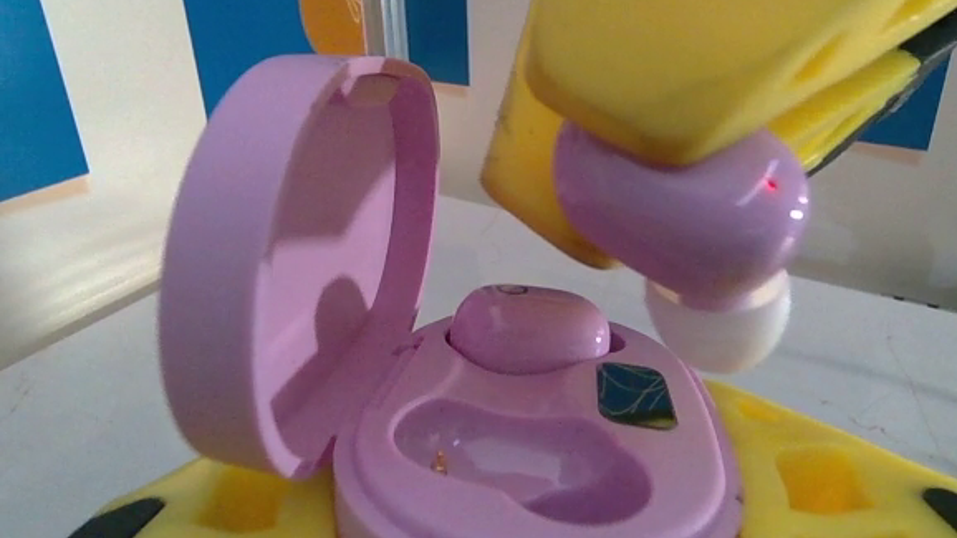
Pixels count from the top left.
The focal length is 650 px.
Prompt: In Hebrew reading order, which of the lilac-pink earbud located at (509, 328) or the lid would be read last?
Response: The lid.

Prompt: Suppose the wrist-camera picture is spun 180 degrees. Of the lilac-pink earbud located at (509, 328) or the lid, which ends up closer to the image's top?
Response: The lilac-pink earbud.

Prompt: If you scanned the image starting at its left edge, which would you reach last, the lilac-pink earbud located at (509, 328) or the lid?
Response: The lilac-pink earbud.

